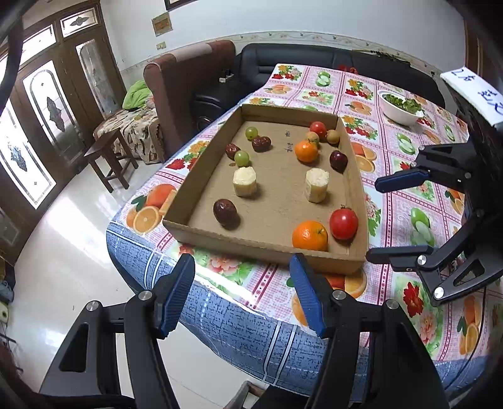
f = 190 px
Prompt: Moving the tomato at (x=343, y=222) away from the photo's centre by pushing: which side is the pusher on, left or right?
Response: left

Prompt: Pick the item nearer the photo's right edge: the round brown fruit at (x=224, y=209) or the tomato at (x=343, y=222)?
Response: the tomato

